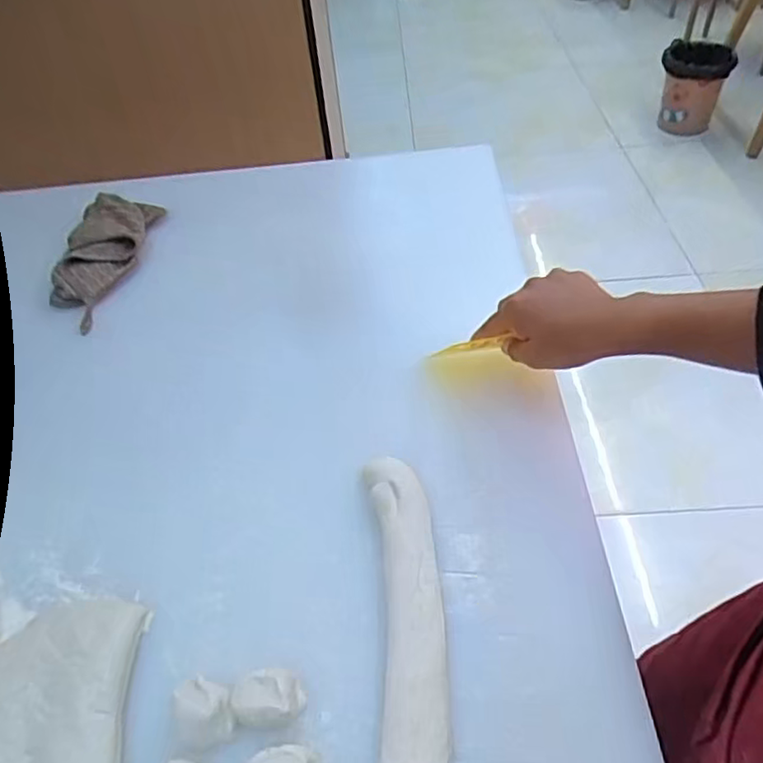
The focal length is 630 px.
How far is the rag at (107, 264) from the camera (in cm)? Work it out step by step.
Endpoints: (159, 206), (81, 334)
Physical size ≈ 17.9 cm
Size in the image = sqrt((159 - 81)^2 + (334 - 206)^2) = 150 px
Distance from the camera = focal length * physical size / size in the image = 630 * 17.9 / 150 = 75.2 cm
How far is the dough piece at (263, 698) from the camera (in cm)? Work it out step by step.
Endpoints: (229, 698), (307, 698)
Physical size ≈ 4.8 cm
Size in the image = 307 - 229 = 78 px
Distance from the camera = focal length * physical size / size in the image = 630 * 4.8 / 78 = 38.8 cm
